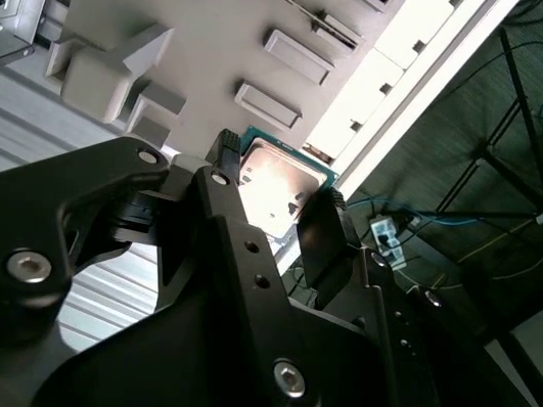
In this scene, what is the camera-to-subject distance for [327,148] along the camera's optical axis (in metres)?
0.38

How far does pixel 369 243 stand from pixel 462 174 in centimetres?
38.7

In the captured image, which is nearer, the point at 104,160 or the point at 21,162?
the point at 104,160

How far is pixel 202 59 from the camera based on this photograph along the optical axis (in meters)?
0.33

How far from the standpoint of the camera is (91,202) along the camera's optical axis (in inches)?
3.30

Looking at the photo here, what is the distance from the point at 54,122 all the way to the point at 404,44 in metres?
0.31

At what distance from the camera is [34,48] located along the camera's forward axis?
32.7 cm

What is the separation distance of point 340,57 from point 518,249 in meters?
1.46

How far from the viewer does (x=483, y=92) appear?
3.984ft

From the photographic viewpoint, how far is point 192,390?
0.204 ft

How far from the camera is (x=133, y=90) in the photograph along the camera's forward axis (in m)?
0.34

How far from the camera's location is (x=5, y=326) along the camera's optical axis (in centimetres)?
5.7

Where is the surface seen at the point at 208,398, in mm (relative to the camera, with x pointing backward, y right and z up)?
(-62, -10, -31)

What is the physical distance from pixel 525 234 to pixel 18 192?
1674mm

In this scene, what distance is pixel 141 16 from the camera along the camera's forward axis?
12.30 inches

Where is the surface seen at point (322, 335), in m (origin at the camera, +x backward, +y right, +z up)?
(-0.085, 0.011, -0.028)

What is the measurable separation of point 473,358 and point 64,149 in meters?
0.38

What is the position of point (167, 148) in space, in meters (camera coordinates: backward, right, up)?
(-0.376, -0.098, 0.051)

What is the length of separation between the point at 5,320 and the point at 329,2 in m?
0.32

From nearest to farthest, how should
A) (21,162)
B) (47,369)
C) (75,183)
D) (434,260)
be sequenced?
(47,369) < (75,183) < (21,162) < (434,260)

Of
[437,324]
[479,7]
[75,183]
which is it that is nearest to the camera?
[75,183]

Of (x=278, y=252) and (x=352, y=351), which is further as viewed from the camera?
(x=278, y=252)

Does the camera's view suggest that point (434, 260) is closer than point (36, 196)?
No
